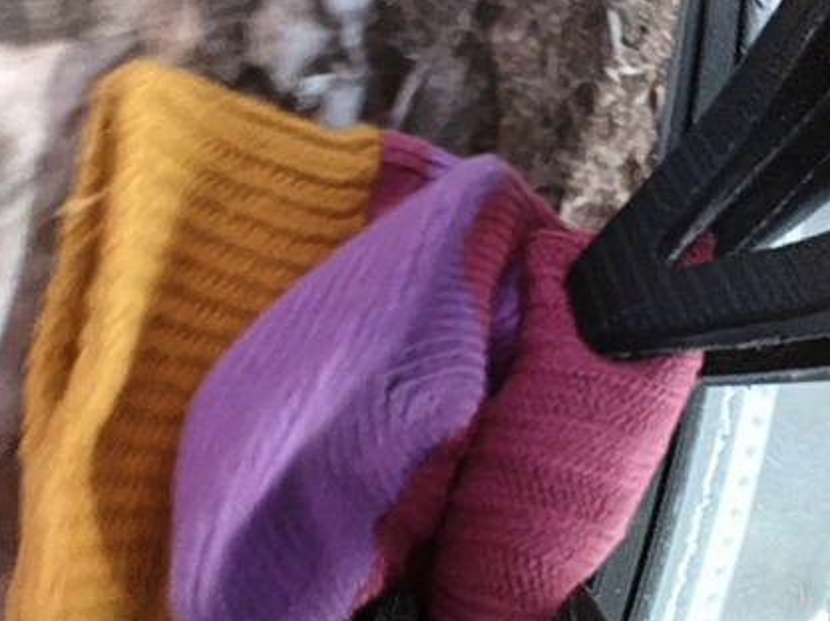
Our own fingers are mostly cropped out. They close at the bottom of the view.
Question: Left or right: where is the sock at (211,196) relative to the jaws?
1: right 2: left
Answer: 2

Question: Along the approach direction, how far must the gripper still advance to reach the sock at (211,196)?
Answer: 1.0 centimetres

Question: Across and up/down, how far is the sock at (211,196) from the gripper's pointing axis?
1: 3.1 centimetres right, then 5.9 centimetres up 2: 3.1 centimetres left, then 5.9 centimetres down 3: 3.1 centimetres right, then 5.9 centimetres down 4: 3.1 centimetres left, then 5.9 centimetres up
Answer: 4

